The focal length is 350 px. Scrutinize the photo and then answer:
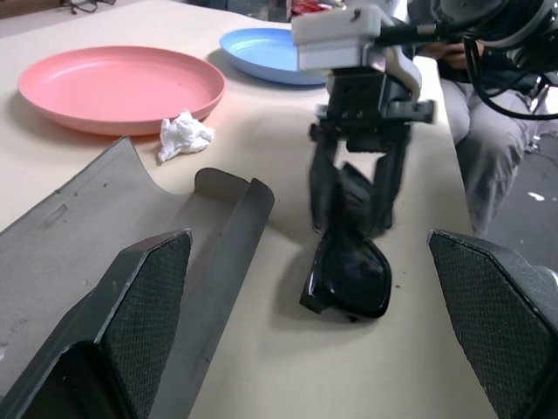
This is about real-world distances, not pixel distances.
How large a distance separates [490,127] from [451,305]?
987 millimetres

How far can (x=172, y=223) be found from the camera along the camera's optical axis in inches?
9.07

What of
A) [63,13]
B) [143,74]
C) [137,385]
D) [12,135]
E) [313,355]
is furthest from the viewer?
[63,13]

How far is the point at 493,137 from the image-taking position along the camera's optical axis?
0.890m

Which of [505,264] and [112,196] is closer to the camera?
[505,264]

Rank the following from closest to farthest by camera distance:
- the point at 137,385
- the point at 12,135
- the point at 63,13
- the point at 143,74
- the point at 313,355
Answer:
1. the point at 137,385
2. the point at 313,355
3. the point at 12,135
4. the point at 143,74
5. the point at 63,13

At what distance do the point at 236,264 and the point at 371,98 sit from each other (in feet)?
0.420

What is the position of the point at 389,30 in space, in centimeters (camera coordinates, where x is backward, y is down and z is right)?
(-18.2, -9.7, 5.9)

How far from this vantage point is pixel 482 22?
0.249m

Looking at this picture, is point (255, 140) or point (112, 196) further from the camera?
point (255, 140)

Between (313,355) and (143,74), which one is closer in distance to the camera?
(313,355)

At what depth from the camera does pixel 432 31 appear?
0.604 ft

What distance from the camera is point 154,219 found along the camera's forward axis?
23.2cm

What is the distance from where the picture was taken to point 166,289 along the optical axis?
0.267ft

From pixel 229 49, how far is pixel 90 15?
298 mm

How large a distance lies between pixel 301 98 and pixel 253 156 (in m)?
0.159

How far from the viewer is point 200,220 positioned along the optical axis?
0.765 feet

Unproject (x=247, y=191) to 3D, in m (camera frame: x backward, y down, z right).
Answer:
(-0.219, -0.013, -0.021)

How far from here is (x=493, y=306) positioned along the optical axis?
70mm

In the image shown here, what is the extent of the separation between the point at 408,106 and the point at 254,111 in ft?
0.736

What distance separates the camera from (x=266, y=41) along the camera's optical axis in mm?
542

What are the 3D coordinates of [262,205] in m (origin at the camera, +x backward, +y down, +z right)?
(-0.232, -0.004, -0.011)

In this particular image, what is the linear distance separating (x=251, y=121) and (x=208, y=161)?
3.77 inches
